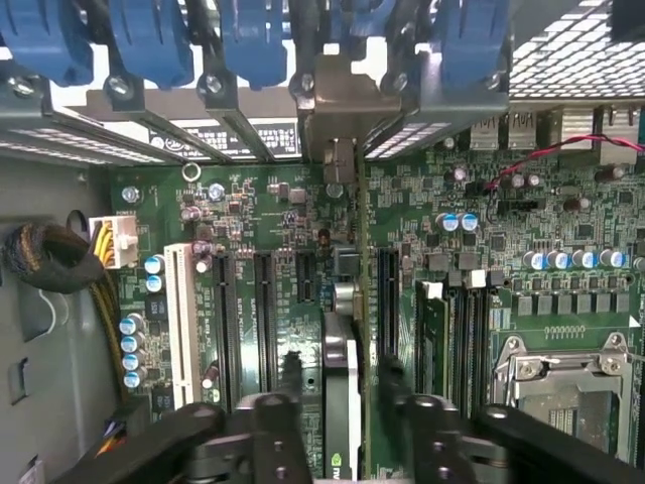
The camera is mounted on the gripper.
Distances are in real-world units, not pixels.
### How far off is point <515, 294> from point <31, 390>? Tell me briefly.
The distance of point <31, 390> from point <515, 294> is about 21.8 cm.

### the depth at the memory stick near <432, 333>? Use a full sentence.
Relative to the camera, the memory stick near <432, 333> sits at a depth of 18.6 cm.

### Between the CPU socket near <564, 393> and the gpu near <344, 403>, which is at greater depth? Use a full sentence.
Between the CPU socket near <564, 393> and the gpu near <344, 403>, the greater distance from the camera belongs to the CPU socket.

